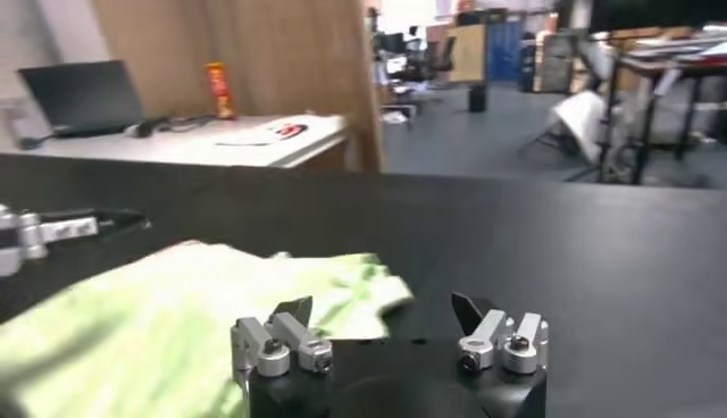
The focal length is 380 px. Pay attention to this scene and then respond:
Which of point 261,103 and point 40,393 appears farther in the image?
point 261,103

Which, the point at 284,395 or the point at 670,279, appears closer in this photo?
the point at 284,395

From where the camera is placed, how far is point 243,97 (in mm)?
1608

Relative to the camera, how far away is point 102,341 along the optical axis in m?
0.260

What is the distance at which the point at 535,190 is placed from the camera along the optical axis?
0.512 meters

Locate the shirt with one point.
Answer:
(170, 324)

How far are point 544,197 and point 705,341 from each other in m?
0.256

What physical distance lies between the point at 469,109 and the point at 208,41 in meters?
3.881

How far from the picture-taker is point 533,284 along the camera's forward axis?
33.6 cm

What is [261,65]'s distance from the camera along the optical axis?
1.517m

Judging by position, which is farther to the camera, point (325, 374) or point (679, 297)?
point (679, 297)

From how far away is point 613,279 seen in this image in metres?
0.327

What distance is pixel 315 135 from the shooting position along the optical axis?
1.051m

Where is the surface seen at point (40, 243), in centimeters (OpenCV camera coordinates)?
(-20.6, 1.8, 23.4)

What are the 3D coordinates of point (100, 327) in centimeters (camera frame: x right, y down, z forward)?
(-19.4, 8.2, 27.0)

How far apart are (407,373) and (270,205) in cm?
47.6

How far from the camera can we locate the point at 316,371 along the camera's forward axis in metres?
0.147

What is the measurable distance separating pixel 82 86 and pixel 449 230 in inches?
60.96
